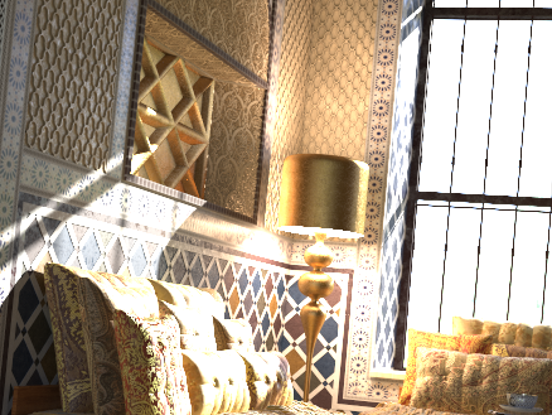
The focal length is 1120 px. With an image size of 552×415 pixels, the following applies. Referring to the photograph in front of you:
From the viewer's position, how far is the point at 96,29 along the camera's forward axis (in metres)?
6.73

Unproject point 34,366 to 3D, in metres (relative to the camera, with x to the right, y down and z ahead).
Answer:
(-1.33, 0.88, 6.21)

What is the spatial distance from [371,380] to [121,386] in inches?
172

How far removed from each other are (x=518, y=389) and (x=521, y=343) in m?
0.61

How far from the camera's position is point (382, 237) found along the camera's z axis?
1015cm

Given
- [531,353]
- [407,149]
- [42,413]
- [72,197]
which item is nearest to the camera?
[42,413]

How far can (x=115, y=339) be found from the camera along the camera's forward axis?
6.07 metres

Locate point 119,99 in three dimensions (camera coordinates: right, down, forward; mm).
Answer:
(-962, -662, 7021)

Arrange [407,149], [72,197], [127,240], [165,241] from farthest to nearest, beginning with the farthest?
[407,149] > [165,241] > [127,240] > [72,197]

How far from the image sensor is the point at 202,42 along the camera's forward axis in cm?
815

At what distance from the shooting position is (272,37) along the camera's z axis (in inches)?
376

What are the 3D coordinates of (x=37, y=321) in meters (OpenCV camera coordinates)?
(-1.32, 0.63, 6.23)

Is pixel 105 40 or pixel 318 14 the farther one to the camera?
pixel 318 14

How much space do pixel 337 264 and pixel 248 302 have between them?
1194mm

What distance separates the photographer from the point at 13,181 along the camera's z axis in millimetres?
5942

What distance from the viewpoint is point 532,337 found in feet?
30.7

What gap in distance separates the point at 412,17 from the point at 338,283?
8.81ft

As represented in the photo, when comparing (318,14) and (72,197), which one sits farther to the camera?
(318,14)

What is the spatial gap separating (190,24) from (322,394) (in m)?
3.82

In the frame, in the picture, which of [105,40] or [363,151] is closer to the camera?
[105,40]

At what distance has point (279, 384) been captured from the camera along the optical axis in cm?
774

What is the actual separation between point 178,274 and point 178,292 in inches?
21.9

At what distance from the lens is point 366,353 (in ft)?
33.0
